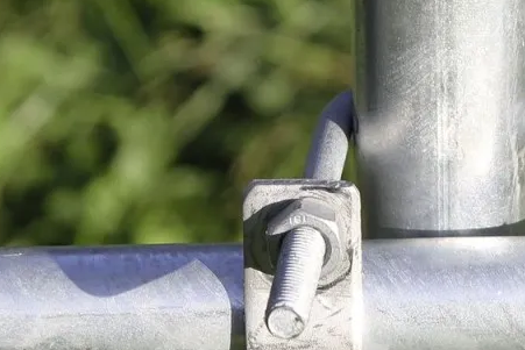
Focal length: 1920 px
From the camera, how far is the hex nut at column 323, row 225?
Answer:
0.419 m
